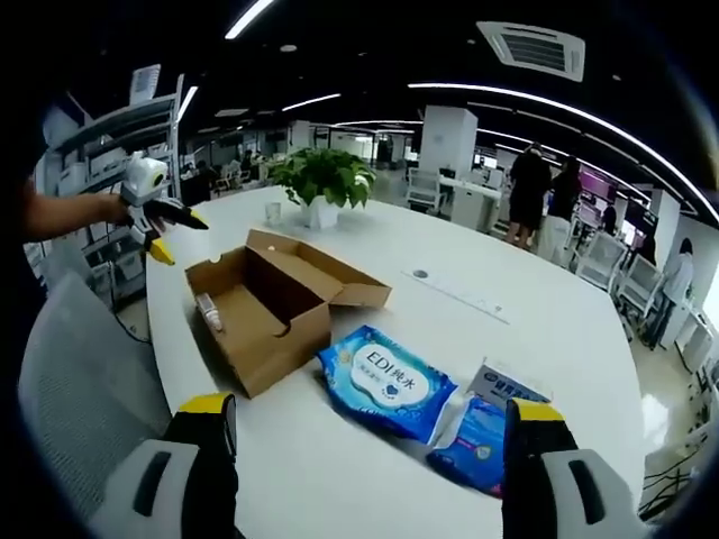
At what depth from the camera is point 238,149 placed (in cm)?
485.1

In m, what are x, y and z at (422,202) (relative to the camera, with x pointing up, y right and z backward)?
(1.245, 0.763, -3.217)

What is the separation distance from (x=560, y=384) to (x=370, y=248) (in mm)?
611

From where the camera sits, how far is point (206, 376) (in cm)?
28.2

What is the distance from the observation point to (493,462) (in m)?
0.171

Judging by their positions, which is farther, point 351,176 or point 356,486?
point 351,176

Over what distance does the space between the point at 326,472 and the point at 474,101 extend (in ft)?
19.350

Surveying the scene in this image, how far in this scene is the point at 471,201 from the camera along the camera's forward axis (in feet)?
9.131

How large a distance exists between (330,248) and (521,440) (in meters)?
0.679

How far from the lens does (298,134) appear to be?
5.250 metres

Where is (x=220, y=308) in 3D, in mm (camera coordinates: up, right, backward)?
(-40, -307, -417)

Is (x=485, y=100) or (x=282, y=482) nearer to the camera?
(x=282, y=482)

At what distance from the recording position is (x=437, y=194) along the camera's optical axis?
305.0 cm

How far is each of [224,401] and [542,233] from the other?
2.979m

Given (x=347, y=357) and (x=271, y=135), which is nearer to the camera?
(x=347, y=357)

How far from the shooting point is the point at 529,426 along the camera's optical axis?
0.069 metres

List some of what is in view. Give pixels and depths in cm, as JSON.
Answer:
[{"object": "blue wipes pack", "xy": [388, 380], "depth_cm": 28.7}]

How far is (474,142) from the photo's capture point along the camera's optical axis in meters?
4.628
